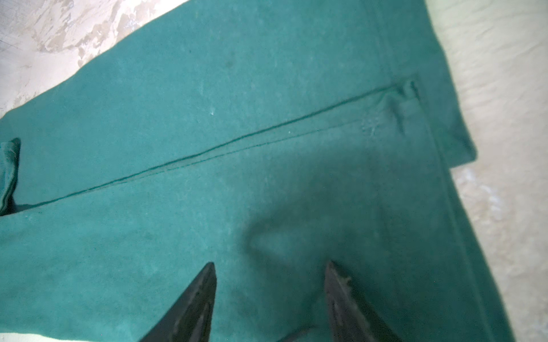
Query: Please state the horizontal and vertical adjustment that aligns the gripper's axis with the shirt at (x=237, y=118).
[A] left: 19 mm / down: 59 mm
[B] left: 19 mm / up: 59 mm
Result: [B] left: 19 mm / up: 59 mm
Query: How far to go forward till I'm level with the shirt at (x=237, y=118)?
[A] 250 mm
[B] 512 mm
[C] 60 mm
[D] 122 mm
Result: [C] 60 mm
